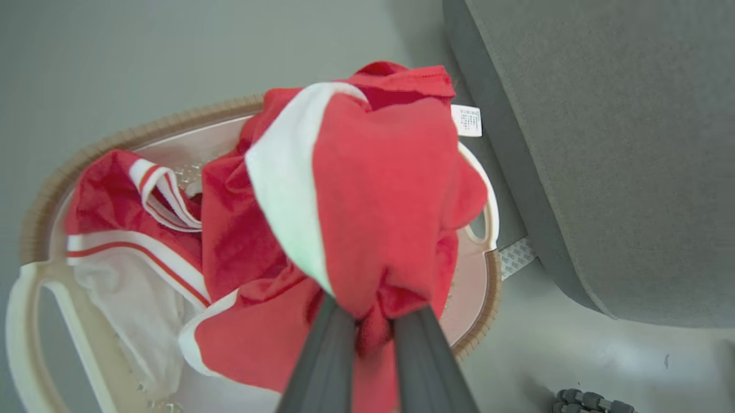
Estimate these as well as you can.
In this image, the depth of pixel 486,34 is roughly 34.2 cm.
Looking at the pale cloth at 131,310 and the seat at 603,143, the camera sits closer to the pale cloth.
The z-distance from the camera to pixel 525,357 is 43.7 cm.
